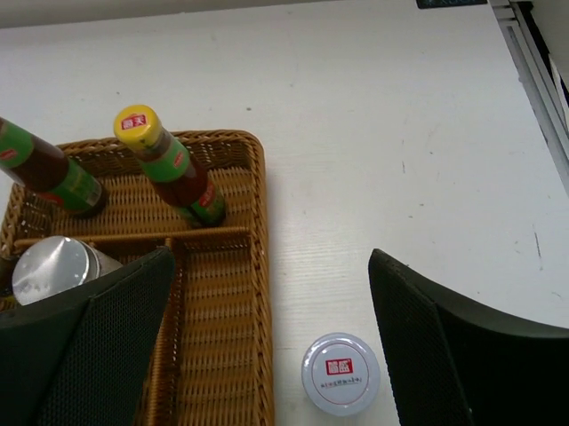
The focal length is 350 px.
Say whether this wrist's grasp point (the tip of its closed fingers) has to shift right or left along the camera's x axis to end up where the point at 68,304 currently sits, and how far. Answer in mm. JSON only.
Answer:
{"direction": "left", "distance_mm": 47}

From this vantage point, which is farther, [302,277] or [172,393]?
[302,277]

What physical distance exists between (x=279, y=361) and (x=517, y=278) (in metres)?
0.273

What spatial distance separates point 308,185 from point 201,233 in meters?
0.152

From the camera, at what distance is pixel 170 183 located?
1.003 ft

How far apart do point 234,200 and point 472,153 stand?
0.308 metres

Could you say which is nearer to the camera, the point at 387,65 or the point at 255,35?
the point at 387,65

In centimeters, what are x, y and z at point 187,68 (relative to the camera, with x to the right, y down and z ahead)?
(-15.1, -23.1, 53.5)

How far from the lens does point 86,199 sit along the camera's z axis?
0.407 metres

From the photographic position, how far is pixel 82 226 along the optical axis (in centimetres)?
43.5

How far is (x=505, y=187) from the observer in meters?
0.419

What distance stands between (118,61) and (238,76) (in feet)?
0.665

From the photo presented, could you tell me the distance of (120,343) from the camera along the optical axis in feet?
0.338

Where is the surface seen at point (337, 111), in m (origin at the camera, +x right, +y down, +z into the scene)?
(0.073, -0.148, 0.482)

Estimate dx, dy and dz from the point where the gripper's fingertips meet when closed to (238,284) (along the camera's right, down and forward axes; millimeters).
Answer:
(-46, 58, 243)

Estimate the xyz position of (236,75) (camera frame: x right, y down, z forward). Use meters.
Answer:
(-0.074, -0.215, 0.522)

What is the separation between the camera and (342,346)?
27.6 cm

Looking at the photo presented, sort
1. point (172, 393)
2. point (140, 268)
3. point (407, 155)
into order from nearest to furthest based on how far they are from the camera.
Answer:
point (140, 268) < point (172, 393) < point (407, 155)

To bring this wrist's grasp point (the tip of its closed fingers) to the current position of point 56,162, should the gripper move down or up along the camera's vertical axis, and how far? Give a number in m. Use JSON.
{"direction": "up", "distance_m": 0.073}

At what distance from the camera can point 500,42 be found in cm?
51.0

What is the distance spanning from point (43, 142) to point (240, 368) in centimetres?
30.2

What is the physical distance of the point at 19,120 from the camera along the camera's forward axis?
0.517 m

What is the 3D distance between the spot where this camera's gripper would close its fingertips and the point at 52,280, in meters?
0.192

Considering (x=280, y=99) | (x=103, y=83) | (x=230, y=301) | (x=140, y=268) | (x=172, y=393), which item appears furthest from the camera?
(x=103, y=83)

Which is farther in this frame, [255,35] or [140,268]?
[255,35]

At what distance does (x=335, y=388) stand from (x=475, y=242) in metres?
0.243

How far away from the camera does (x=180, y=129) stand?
490 millimetres
